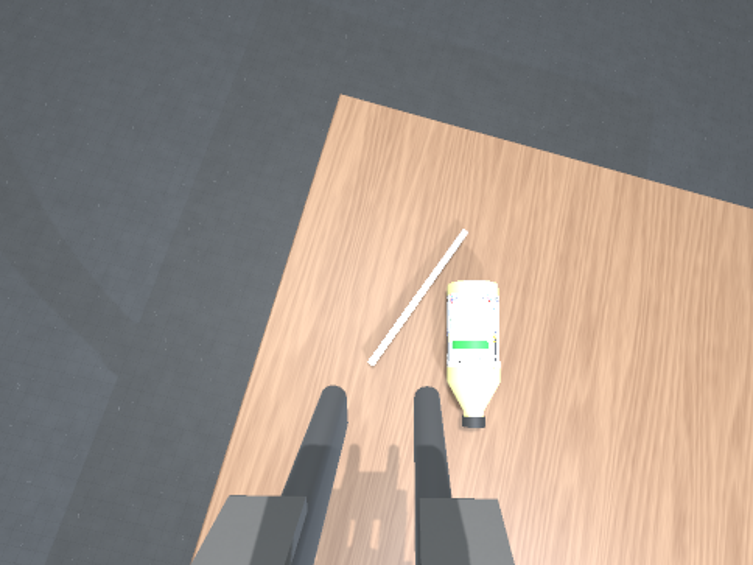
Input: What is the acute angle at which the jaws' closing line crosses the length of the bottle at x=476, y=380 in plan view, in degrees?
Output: 89
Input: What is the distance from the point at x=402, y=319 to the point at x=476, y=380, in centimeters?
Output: 13
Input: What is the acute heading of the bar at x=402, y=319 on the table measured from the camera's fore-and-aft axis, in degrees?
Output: 32
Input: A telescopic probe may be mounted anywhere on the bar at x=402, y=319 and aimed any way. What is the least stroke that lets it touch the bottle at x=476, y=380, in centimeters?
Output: 2
